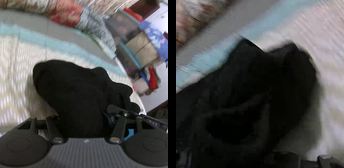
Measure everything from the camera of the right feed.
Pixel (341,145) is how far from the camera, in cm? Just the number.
14.9
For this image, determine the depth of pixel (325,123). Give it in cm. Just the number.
17.4
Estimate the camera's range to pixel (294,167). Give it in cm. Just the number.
8.0
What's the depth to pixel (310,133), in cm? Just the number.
17.6
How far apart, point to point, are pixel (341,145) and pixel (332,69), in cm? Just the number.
9.1
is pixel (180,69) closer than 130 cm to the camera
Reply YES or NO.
YES
